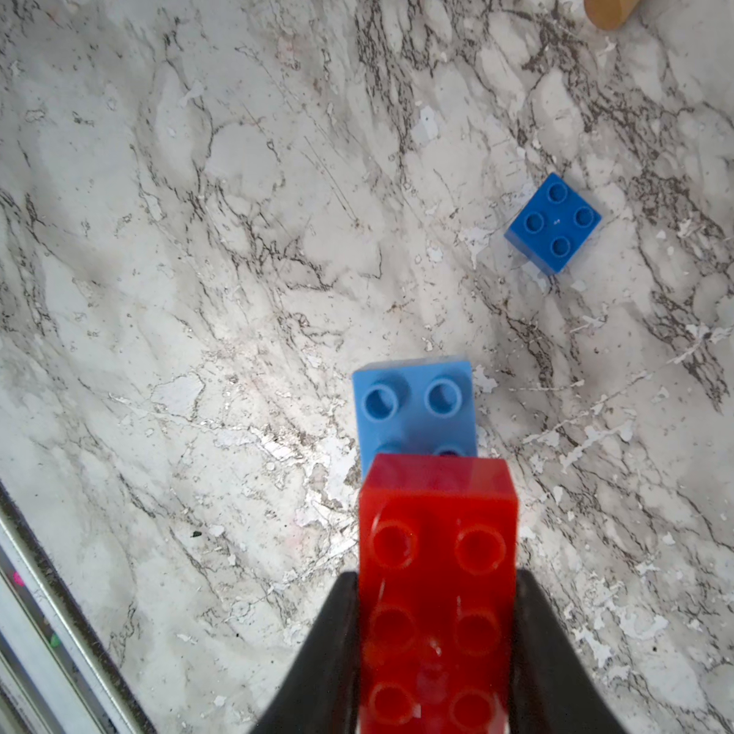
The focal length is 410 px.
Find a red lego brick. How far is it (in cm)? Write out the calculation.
Position in the image: (439, 506)
Endpoints: (359, 593), (514, 593)
Span in pixels = 514 − 359 = 155 px
Actual span ≈ 3.0 cm
Depth = focal length × actual span / span in pixels = 410 × 3.0 / 155 = 7.9 cm
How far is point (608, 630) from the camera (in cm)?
23.3
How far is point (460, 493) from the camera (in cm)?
8.0
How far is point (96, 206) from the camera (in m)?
0.220
